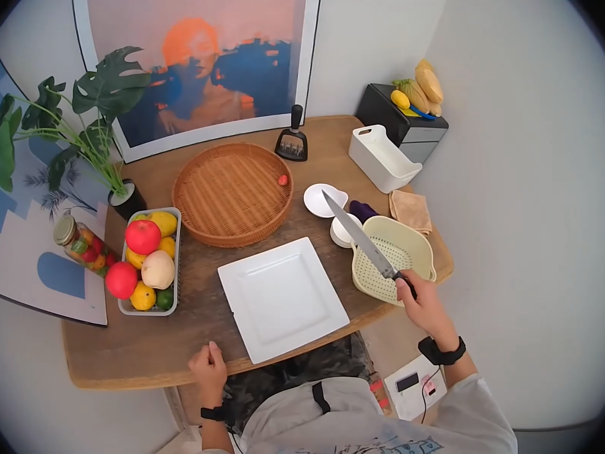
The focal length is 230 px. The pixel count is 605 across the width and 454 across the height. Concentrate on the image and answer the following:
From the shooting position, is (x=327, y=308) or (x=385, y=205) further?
(x=385, y=205)

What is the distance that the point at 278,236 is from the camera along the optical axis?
60.6cm

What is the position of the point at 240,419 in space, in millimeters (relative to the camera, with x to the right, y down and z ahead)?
(-149, 480, 415)

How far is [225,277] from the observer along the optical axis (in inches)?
19.93

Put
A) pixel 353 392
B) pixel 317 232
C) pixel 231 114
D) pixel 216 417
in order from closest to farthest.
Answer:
pixel 216 417 < pixel 353 392 < pixel 317 232 < pixel 231 114

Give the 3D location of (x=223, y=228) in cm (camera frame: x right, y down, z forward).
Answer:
(-20.6, 0.5, 58.4)

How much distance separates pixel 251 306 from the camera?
0.490 m

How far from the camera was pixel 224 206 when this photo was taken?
2.011 feet

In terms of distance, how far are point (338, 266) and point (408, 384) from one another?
101.2 cm

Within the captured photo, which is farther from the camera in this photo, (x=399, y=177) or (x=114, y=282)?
(x=399, y=177)

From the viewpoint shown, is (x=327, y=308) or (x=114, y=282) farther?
(x=327, y=308)

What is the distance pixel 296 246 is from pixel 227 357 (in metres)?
0.317

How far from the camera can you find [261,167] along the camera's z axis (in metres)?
0.701

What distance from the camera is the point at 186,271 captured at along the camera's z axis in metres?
0.517

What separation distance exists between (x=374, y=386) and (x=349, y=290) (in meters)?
0.743

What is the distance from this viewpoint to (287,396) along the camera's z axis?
1.474 ft

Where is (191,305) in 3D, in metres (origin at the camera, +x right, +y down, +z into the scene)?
(-0.259, 0.184, 0.480)

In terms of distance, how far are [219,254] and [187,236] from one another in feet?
0.359

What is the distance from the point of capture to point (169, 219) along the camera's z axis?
1.566 feet

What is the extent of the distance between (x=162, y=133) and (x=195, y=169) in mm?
189

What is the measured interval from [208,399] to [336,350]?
13.99 inches

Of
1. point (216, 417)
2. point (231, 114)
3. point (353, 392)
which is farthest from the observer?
point (231, 114)

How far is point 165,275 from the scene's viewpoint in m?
0.387
